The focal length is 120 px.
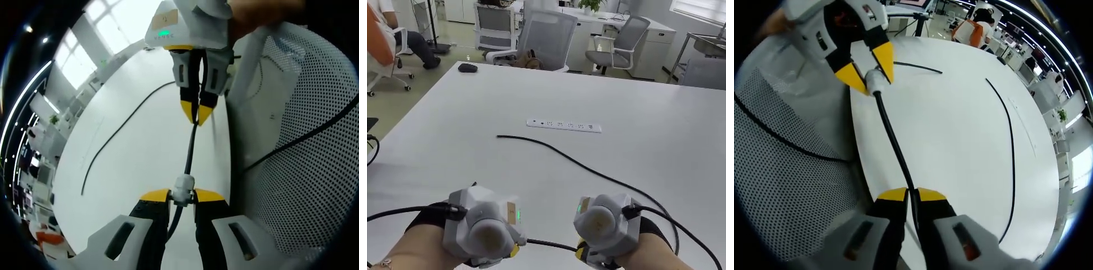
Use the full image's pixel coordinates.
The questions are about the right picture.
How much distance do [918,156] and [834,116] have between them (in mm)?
181

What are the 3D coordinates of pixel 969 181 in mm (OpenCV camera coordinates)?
(108, 88, 201)

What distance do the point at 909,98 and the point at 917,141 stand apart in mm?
100

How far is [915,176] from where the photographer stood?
0.617ft

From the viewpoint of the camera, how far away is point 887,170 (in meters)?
0.184

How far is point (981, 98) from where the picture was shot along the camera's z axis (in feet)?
1.025

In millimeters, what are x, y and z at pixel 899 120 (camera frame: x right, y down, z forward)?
(-27, -30, 224)

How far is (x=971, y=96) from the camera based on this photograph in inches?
11.91

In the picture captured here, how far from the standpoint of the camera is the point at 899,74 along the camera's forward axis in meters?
0.280

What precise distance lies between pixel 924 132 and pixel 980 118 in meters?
0.167

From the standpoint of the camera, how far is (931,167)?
19.9 cm

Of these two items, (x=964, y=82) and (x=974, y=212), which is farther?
(x=964, y=82)

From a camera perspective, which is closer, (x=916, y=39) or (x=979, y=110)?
(x=979, y=110)

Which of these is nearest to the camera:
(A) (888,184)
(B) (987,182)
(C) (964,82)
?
(A) (888,184)

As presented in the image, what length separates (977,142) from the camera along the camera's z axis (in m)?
0.241

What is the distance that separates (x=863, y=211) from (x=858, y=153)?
10.0 centimetres

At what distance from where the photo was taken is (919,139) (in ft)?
0.710
